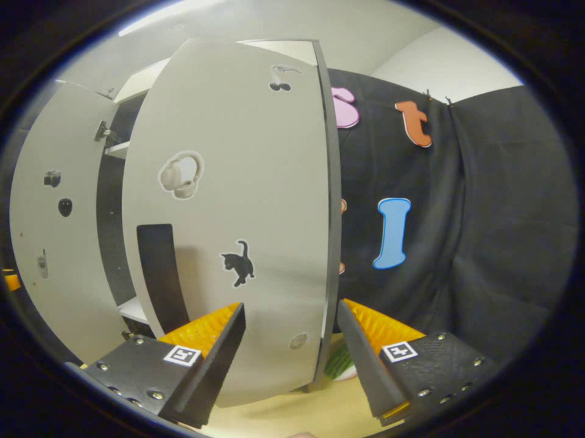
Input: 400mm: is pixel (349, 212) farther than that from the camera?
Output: yes
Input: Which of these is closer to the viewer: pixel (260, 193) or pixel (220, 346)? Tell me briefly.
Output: That's pixel (220, 346).
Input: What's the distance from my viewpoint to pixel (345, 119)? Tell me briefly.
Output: Somewhere near 637mm.
